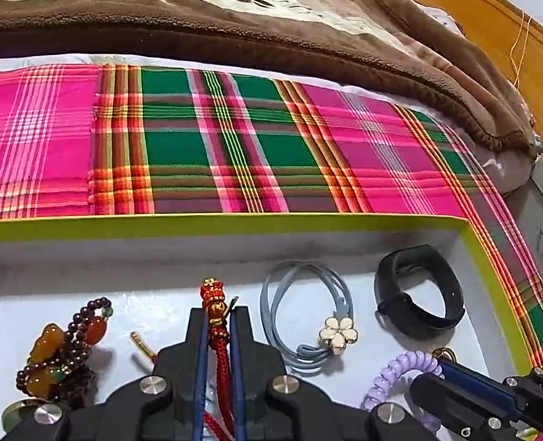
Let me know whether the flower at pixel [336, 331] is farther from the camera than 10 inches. nope
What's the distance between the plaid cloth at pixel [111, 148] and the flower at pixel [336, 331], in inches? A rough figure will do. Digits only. 6
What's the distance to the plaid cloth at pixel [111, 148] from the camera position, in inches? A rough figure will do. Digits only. 7
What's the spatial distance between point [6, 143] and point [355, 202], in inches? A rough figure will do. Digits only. 9
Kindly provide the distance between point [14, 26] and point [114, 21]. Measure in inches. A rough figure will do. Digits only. 5
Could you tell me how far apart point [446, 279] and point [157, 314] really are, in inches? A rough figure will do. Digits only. 7
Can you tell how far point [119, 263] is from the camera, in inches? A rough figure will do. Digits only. 5
